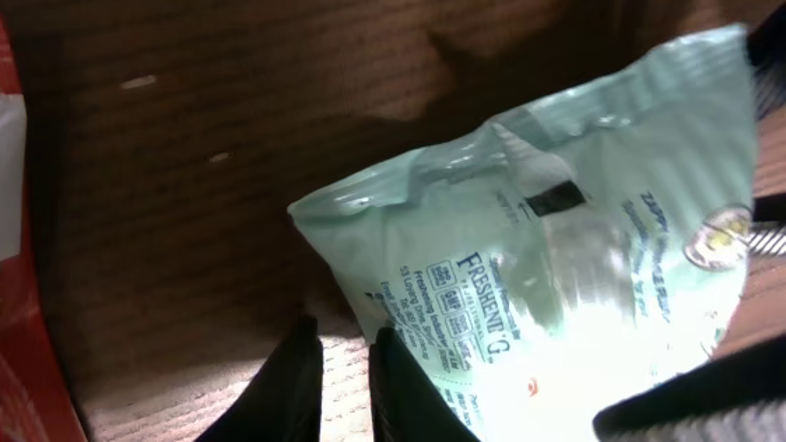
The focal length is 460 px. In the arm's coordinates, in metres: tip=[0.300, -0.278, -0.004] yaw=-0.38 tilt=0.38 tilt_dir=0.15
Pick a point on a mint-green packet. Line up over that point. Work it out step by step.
Mint-green packet: pixel (536, 241)
Spot straight below the gripper: (331, 339)
Gap right in the image ≈ 0.028 m
Gap up in the image ≈ 0.030 m
Image right, in the arm's axes = (cos(yaw), sin(yaw)) = (cos(-0.38), sin(-0.38)) = (0.929, -0.371)
Image up, in the arm's axes = (-sin(yaw), cos(yaw)) = (0.371, 0.929)
Move = gap right × image right + gap up × image up = 0.028 × (0.929, -0.371) + 0.030 × (0.371, 0.929) = (0.037, 0.017) m
Target = tip + move = (0.300, -0.278) + (0.037, 0.017) = (0.337, -0.261) m
Distance to move = √(0.037² + 0.017²) = 0.041 m
Already lined up (within 0.02 m)? 0.041 ≥ 0.02, so no
